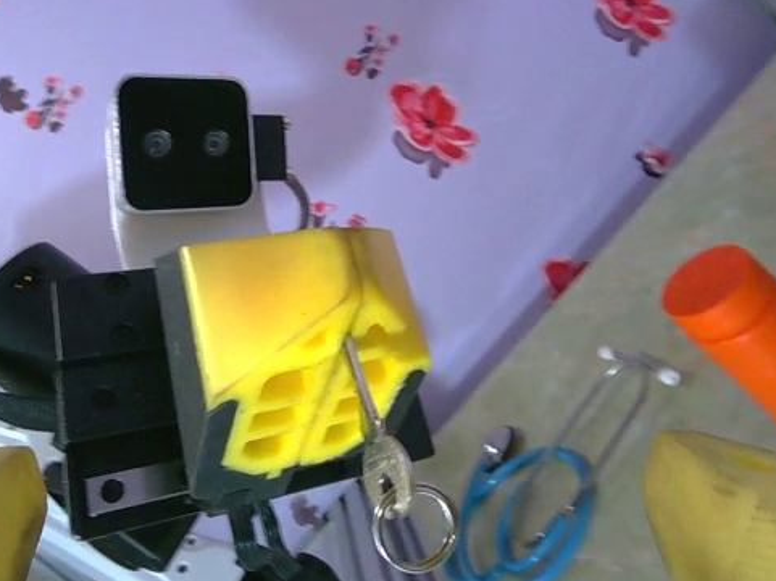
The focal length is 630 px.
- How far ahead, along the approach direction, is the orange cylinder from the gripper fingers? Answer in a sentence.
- The forward distance from the fingertips along the gripper's pointing direction to the orange cylinder is 7.3 inches.
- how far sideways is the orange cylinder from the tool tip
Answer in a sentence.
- The left/right displacement of the orange cylinder relative to the tool tip is 8.1 inches right.
